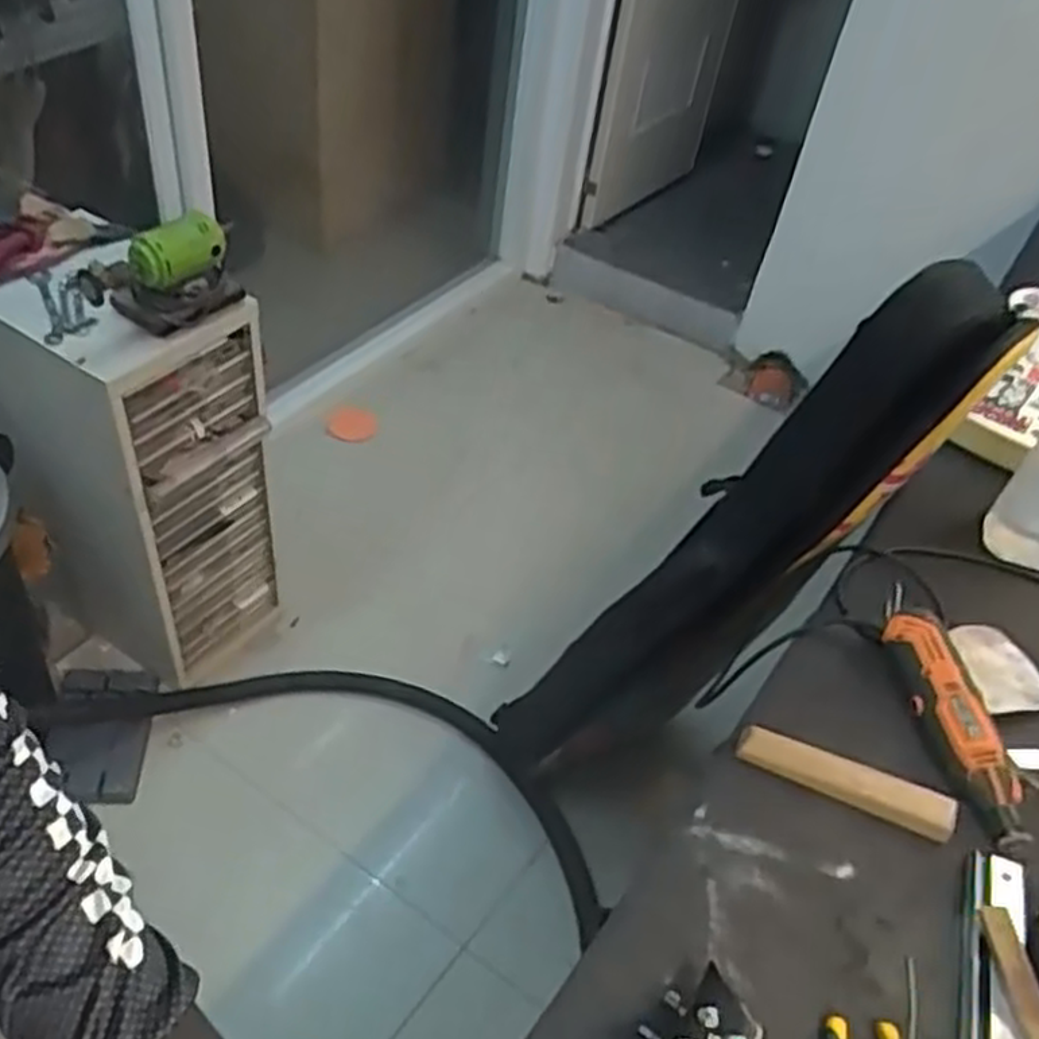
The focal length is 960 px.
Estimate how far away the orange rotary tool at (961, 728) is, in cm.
86.4
